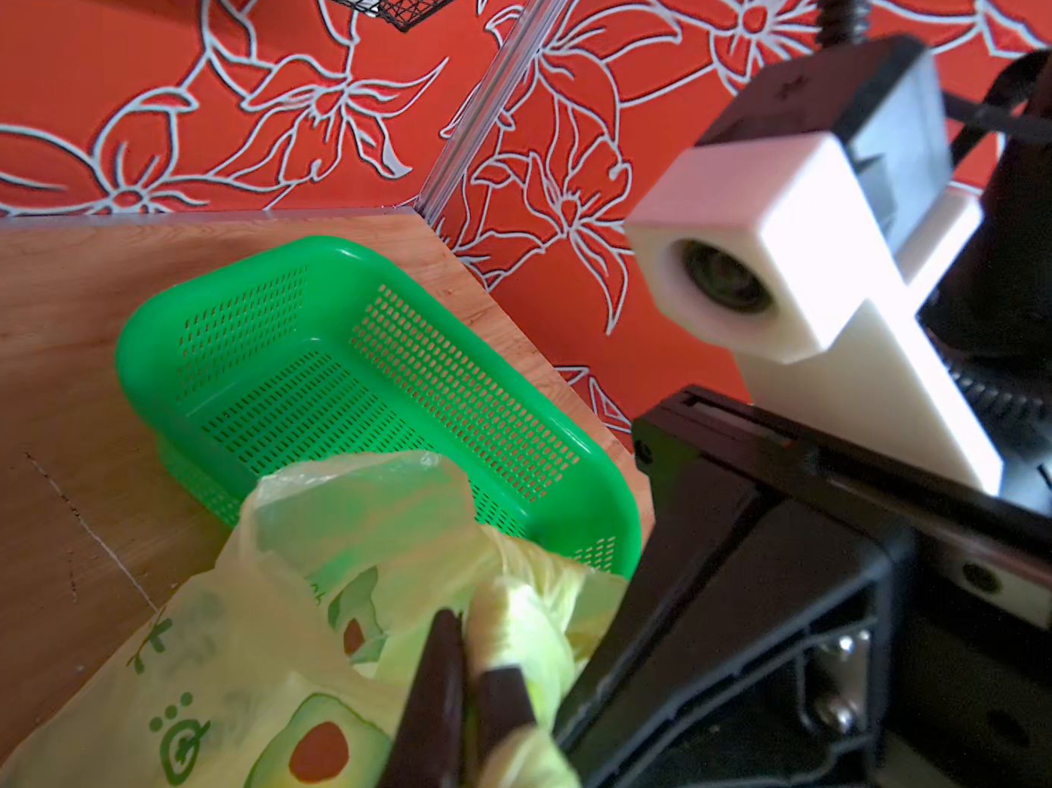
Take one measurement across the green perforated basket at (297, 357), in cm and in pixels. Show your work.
True size ≈ 34.6 cm
Edges: (117, 360), (567, 417)
Apparent size = √((567 - 117)² + (417 - 360)²) = 454 px
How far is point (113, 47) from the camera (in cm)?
38.8
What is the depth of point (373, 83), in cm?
59.9
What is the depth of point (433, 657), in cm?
8.0
